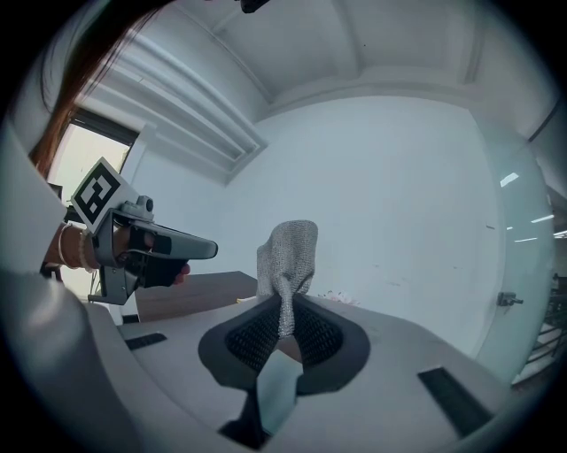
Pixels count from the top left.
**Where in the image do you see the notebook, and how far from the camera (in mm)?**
I can't tell, because I don't see any notebook.

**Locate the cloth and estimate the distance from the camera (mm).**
(289, 255), 122 mm

